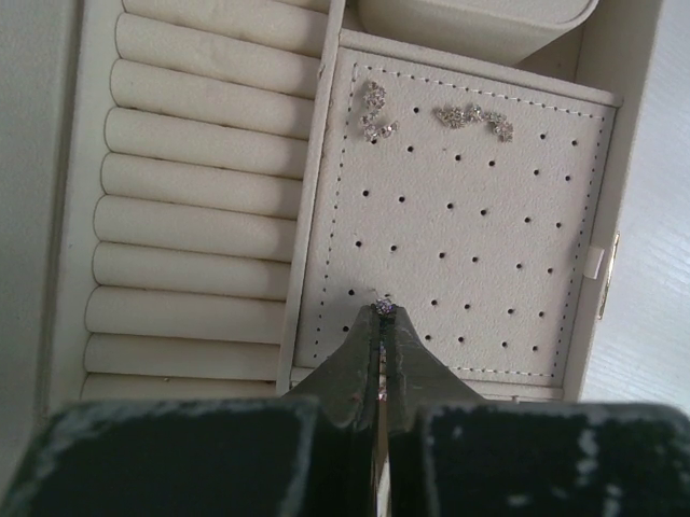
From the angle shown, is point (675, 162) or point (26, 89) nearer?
point (26, 89)

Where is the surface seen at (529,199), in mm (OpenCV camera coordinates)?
(63, -20, 153)

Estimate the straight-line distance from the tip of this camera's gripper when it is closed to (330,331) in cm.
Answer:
1.8

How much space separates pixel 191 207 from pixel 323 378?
8.4cm

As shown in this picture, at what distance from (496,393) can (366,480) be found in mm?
119

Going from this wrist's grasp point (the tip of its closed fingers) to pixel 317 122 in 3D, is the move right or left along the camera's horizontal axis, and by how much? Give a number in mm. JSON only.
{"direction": "left", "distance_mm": 21}

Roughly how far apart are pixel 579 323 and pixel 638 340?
127 millimetres

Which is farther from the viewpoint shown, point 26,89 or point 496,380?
point 496,380

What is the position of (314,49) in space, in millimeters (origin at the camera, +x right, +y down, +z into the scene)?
(-9, -66, 146)

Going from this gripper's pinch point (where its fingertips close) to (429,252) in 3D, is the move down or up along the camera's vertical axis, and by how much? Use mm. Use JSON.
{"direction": "up", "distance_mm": 20}

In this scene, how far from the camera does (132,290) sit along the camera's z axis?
5.92 inches

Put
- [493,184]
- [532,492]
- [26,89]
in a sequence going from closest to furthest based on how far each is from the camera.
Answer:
[532,492] < [26,89] < [493,184]

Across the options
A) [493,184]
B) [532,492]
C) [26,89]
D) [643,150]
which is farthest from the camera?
[643,150]

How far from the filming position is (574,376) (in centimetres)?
15.7

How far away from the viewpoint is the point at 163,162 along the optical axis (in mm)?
147

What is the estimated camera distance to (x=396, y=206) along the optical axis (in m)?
0.149

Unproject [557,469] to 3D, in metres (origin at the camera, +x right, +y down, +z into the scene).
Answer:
(0.014, 0.014, 0.029)

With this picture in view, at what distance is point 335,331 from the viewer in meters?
0.152

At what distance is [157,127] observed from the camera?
0.475 ft

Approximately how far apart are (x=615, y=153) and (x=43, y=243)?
178 mm

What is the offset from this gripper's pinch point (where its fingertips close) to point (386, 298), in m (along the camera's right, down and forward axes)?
(0.001, -0.005, 0.004)

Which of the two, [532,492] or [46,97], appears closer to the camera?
[532,492]

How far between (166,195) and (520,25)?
120 mm

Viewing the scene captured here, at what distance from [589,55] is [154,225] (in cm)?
17.0

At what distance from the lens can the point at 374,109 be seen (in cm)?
14.0

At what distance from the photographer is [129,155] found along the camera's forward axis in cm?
14.6

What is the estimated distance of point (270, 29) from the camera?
0.143 meters
